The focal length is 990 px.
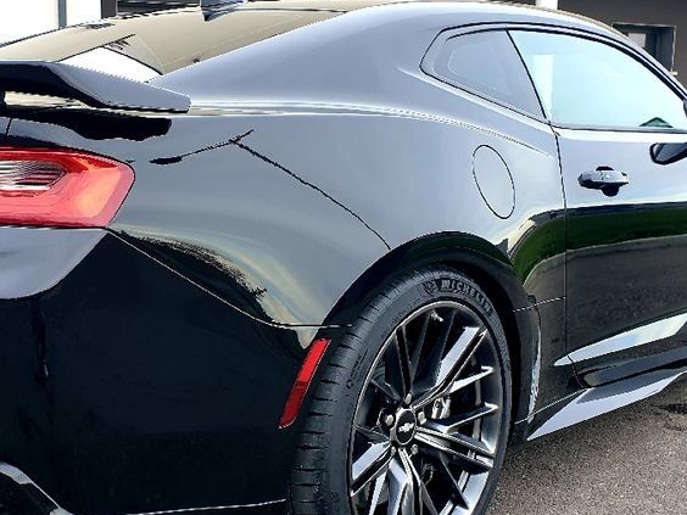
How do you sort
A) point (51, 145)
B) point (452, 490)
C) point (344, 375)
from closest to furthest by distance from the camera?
point (51, 145)
point (344, 375)
point (452, 490)

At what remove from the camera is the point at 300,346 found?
1.99 meters

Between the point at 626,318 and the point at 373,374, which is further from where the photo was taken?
the point at 626,318

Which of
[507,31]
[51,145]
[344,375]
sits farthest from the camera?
[507,31]

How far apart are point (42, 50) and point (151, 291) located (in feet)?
4.23

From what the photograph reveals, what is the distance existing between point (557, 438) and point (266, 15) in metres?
1.83

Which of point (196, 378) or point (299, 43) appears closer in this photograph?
point (196, 378)

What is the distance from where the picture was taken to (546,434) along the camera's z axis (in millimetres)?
2866

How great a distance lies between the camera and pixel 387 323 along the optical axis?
2183 millimetres

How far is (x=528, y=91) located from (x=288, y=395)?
1328 millimetres

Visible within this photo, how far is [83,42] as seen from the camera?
2734mm

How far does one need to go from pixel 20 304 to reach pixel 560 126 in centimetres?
180

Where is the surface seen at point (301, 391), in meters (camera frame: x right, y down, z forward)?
(-0.09, 0.27, 2.01)

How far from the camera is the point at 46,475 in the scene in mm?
1723

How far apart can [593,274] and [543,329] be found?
292 mm

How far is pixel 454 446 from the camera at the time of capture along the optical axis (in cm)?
249

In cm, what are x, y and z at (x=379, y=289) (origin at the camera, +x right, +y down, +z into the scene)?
(8, 7, 218)

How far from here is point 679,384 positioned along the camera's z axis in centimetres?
432

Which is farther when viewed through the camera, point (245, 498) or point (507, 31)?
point (507, 31)

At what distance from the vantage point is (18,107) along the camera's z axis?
5.67ft

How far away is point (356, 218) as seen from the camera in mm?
2116

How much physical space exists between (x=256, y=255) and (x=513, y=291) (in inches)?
36.6

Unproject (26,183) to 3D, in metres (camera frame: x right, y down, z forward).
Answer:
(-0.56, -0.13, 1.71)
